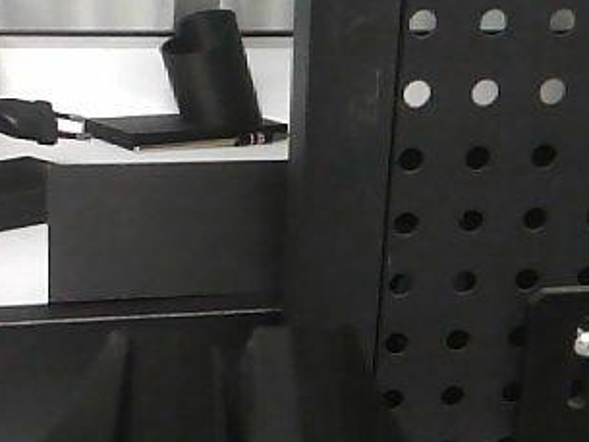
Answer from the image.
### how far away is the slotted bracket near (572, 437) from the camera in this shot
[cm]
25.7

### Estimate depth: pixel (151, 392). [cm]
9.8

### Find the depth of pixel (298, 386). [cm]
9.8

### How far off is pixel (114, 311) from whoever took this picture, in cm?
26.1

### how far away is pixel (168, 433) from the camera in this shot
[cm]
9.1

